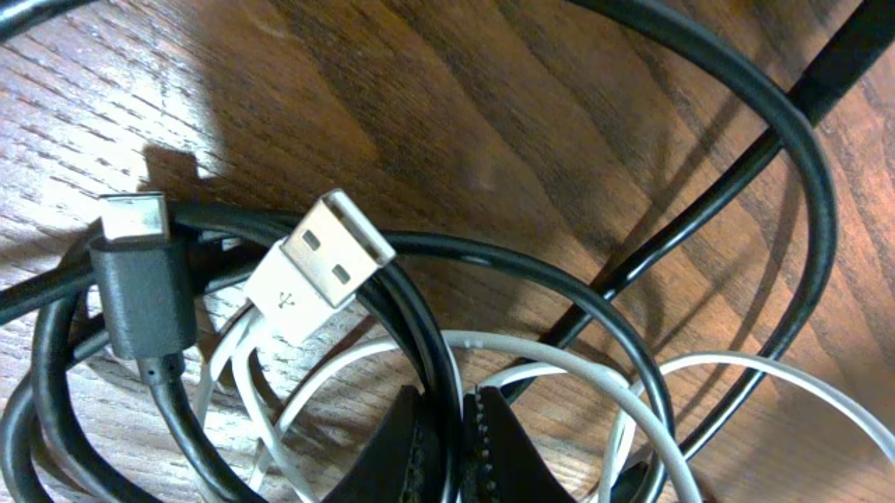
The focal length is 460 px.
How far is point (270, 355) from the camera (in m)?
0.097
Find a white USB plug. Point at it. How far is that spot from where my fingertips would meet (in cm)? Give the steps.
Where the fingertips would meet: at (446, 412), depth: about 9.5 cm
White USB plug: at (318, 264), depth: about 6.8 cm
Ahead = object depth - fingertip depth = 6.8 - 9.5 = -2.7 cm
Right of the fingertips: about -1.9 cm
Down from the fingertips: about -3.2 cm
Distance = sqrt(ahead^2 + right^2 + down^2) = sqrt((-2.7)^2 + (-1.9)^2 + (-3.2)^2) = 4.6 cm
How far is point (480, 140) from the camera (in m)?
0.083
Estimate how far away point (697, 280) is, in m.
0.115
